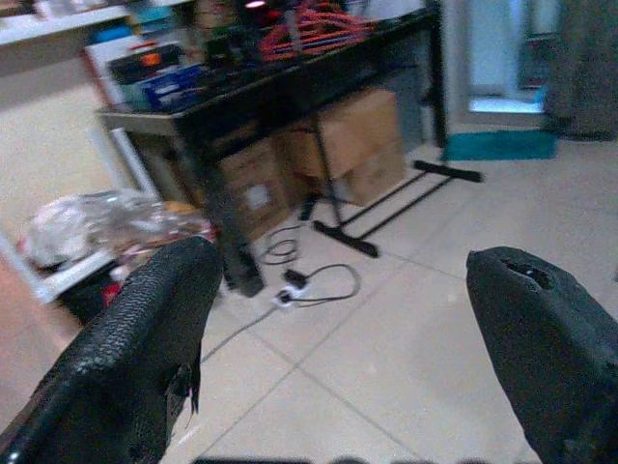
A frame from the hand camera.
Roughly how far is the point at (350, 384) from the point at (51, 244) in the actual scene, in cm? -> Roughly 108.7 cm.
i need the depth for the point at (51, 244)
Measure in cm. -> Roughly 132.2 cm.
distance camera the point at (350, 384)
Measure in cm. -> Roughly 102.8 cm.
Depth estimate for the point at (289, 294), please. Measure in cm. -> Roughly 128.5 cm.
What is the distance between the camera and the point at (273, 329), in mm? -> Roughly 1239 mm.
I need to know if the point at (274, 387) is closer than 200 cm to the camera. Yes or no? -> Yes.
